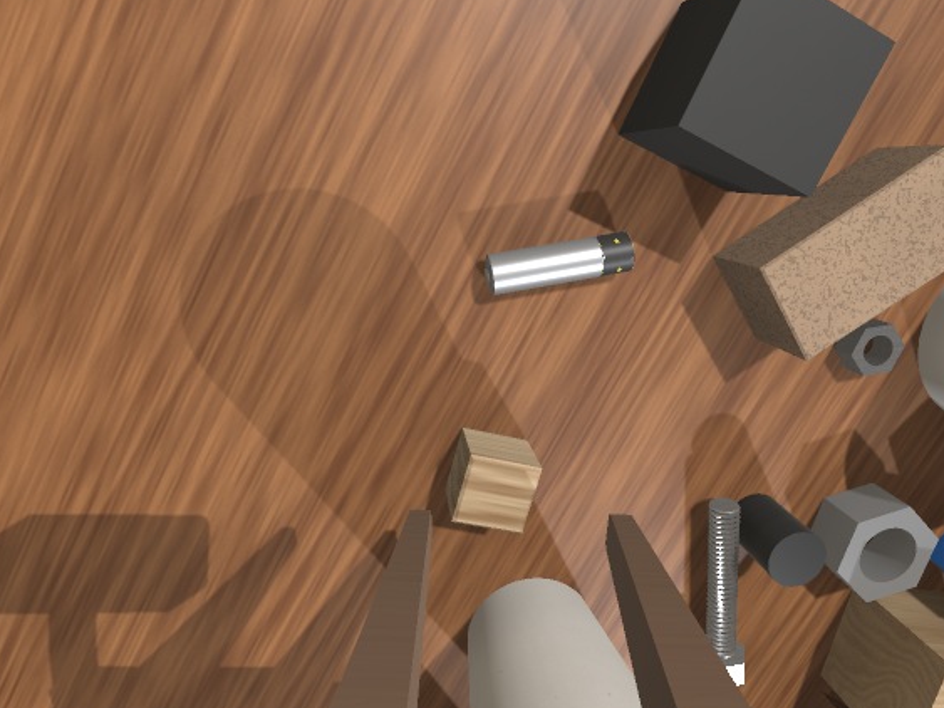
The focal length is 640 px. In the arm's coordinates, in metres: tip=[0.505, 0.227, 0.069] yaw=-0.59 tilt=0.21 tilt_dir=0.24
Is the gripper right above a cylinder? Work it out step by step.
Cylinder: at (780, 541)
Where the gripper would land: (456, 363)
Offset right in the picture ≈ 0.119 m
Offset up in the picture ≈ -0.063 m
Picture right, in the arm's axes = (cos(yaw), sin(yaw)) = (cos(-0.59), sin(-0.59)) = (0.831, -0.556)
Picture up, in the arm's axes = (-sin(yaw), cos(yaw)) = (0.556, 0.831)
Move = offset right × picture right + offset up × picture up = 0.119 × (0.831, -0.556) + (-0.063) × (0.556, 0.831) = (0.064, -0.119) m
Goal = tip + move = (0.505, 0.227) + (0.064, -0.119) = (0.569, 0.108) m
Length of the move = √(0.064² + (-0.119)²) = 0.135 m
Lined up (within 0.02 m)? 0.135 ≥ 0.02, so no
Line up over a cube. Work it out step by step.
Cube: at (492, 480)
Where the gripper would land: (456, 363)
Offset right in the picture ≈ 0.010 m
Offset up in the picture ≈ -0.034 m
Picture right, in the arm's axes = (cos(yaw), sin(yaw)) = (cos(-0.59), sin(-0.59)) = (0.831, -0.556)
Picture up, in the arm's axes = (-sin(yaw), cos(yaw)) = (0.556, 0.831)
Move = offset right × picture right + offset up × picture up = 0.010 × (0.831, -0.556) + (-0.034) × (0.556, 0.831) = (-0.011, -0.034) m
Goal = tip + move = (0.505, 0.227) + (-0.011, -0.034) = (0.494, 0.193) m
Length of the move = √((-0.011)² + (-0.034)²) = 0.036 m
Lined up before moving (within 0.02 m)? 0.036 ≥ 0.02, so no
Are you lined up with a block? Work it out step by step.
Block: at (757, 84)
Where the gripper would land: (456, 363)
Offset right in the picture ≈ 0.078 m
Offset up in the picture ≈ 0.093 m
Picture right, in the arm's axes = (cos(yaw), sin(yaw)) = (cos(-0.59), sin(-0.59)) = (0.831, -0.556)
Picture up, in the arm's axes = (-sin(yaw), cos(yaw)) = (0.556, 0.831)
Move = offset right × picture right + offset up × picture up = 0.078 × (0.831, -0.556) + 0.093 × (0.556, 0.831) = (0.117, 0.034) m
Goal = tip + move = (0.505, 0.227) + (0.117, 0.034) = (0.622, 0.261) m
Length of the move = √(0.117² + 0.034²) = 0.122 m
Lined up (within 0.02 m)? 0.122 ≥ 0.02, so no
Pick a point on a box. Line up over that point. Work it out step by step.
Box: at (852, 247)
Where the gripper would land: (456, 363)
Offset right in the picture ≈ 0.127 m
Offset up in the picture ≈ 0.046 m
Picture right, in the arm's axes = (cos(yaw), sin(yaw)) = (cos(-0.59), sin(-0.59)) = (0.831, -0.556)
Picture up, in the arm's axes = (-sin(yaw), cos(yaw)) = (0.556, 0.831)
Move = offset right × picture right + offset up × picture up = 0.127 × (0.831, -0.556) + 0.046 × (0.556, 0.831) = (0.131, -0.032) m
Goal = tip + move = (0.505, 0.227) + (0.131, -0.032) = (0.636, 0.195) m
Length of the move = √(0.131² + (-0.032)²) = 0.135 m
Lined up before moving (within 0.02 m)? 0.135 ≥ 0.02, so no
